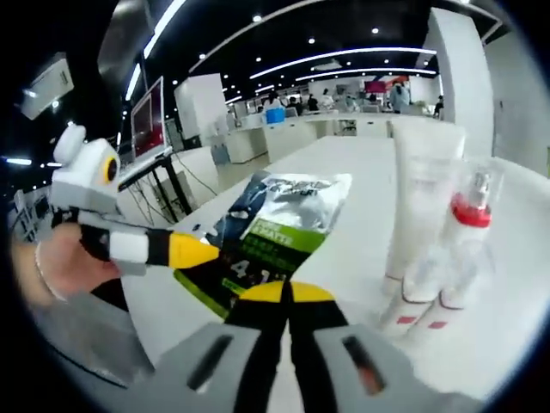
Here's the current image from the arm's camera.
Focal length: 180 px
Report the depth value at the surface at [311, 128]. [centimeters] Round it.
258 cm.

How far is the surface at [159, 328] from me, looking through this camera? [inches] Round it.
6 in.

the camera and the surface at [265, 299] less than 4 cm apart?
No.

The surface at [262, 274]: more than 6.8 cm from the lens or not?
Yes.

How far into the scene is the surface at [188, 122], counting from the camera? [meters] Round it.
3.77 m.

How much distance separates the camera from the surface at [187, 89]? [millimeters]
3231 mm.

